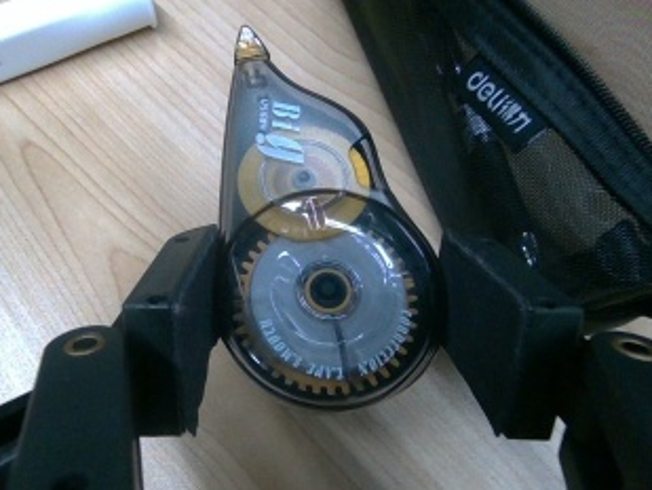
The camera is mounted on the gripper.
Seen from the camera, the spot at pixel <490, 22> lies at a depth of 0.11m.
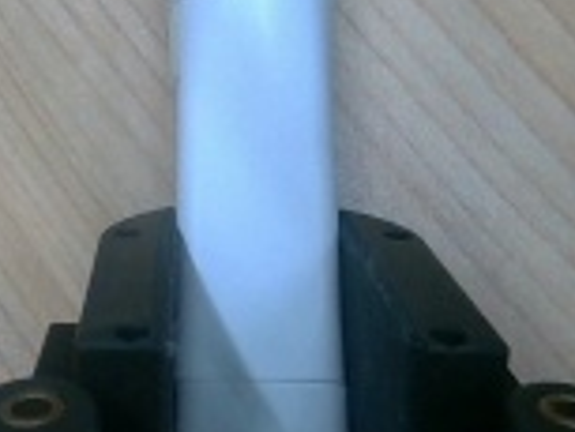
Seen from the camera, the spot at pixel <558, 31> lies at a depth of 0.14m.
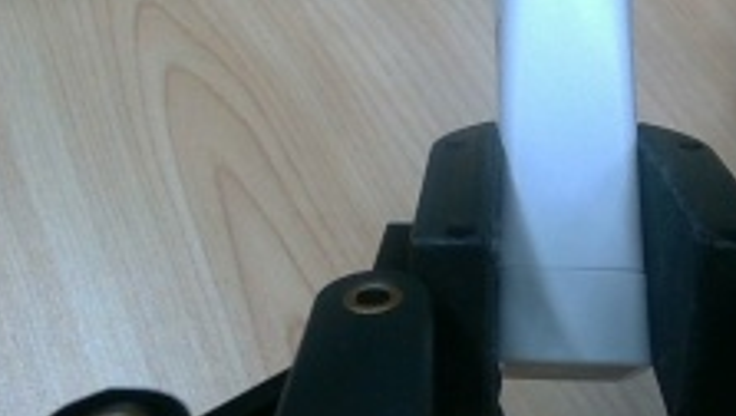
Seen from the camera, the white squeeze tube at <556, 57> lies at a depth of 0.10m.
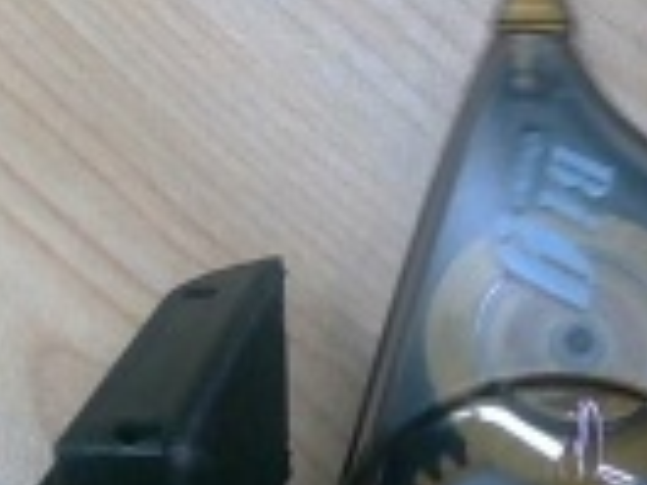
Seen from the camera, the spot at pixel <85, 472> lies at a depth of 0.07m.
